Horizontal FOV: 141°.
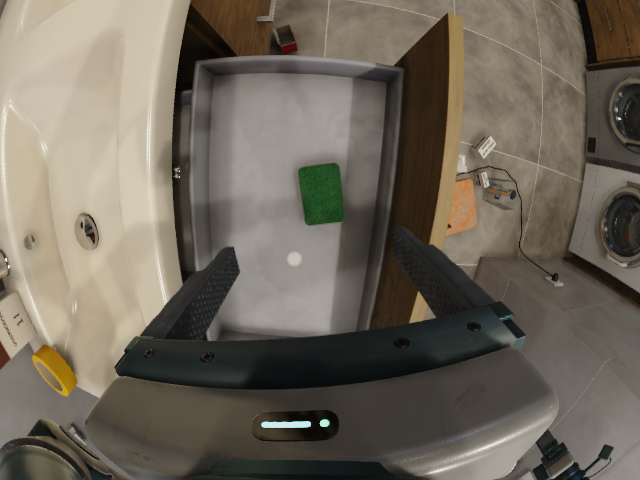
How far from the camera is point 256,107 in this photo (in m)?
0.384

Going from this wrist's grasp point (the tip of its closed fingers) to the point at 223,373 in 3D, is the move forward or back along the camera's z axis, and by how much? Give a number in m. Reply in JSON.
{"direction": "back", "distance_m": 0.145}

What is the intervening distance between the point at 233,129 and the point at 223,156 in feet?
0.162

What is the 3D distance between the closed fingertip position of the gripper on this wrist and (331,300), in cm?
31.7

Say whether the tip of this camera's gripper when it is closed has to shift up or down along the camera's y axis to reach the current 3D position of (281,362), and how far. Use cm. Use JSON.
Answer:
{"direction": "down", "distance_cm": 2.5}

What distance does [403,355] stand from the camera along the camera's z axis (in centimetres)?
6.3

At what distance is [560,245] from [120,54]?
2070 millimetres

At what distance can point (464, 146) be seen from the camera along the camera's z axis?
1.015 metres

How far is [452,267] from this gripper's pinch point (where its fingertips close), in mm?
112

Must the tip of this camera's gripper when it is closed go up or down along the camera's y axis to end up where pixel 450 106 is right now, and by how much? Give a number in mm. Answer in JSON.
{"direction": "up", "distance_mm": 136}

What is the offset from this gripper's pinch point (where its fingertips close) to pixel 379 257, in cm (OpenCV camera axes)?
(9.9, 1.9, 19.8)

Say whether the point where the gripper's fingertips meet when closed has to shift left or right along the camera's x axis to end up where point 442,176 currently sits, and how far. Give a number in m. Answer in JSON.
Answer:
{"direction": "right", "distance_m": 0.123}

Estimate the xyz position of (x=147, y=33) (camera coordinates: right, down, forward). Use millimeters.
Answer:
(-151, -181, 141)

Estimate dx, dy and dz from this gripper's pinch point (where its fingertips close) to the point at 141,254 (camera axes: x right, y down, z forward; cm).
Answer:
(-16.6, 0.5, 0.0)

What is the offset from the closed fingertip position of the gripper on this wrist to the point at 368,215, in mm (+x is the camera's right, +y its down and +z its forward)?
(90, -51, 241)

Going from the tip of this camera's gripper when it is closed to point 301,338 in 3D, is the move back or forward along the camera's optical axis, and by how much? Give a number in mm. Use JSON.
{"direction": "back", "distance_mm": 132}

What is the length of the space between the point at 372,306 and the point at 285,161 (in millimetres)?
287

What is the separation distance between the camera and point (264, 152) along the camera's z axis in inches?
16.13

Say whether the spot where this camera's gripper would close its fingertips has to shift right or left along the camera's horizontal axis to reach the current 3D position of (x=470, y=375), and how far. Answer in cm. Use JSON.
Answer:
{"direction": "right", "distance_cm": 4.2}

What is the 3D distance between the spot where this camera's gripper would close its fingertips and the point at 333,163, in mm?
224
